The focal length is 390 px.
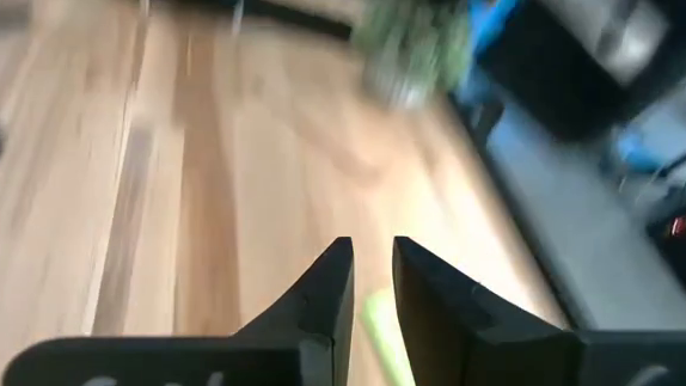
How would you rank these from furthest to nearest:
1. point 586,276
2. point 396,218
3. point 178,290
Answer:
point 586,276 > point 396,218 > point 178,290

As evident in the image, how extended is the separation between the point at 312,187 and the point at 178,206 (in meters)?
0.120

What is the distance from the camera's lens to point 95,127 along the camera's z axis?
1.015 feet

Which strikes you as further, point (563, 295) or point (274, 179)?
point (563, 295)

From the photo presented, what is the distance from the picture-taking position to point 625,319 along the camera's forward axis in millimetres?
1731

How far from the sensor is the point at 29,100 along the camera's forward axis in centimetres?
29.9

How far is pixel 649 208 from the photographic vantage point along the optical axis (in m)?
2.529

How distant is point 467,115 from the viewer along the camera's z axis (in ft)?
1.796

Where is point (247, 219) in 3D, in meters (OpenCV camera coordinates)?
(-0.077, 0.021, 0.314)

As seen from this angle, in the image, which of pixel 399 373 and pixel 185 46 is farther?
pixel 185 46

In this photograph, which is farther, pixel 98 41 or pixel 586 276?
pixel 586 276

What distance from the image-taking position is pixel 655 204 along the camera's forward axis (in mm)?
2541

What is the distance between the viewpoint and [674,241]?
2206 millimetres

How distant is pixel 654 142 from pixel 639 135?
0.349 feet

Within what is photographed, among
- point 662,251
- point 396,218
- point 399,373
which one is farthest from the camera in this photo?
point 662,251

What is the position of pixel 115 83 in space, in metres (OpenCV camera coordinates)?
(-0.207, -0.100, 0.346)

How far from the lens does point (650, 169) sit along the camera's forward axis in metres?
2.631

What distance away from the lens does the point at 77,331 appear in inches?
8.70

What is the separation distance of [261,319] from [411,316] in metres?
0.038

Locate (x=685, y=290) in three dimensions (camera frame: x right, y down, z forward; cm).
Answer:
(182.8, 52.3, 207.2)

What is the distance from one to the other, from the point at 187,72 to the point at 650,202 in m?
3.132

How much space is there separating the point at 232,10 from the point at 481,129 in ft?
1.200

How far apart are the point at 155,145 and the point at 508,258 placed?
0.362 metres
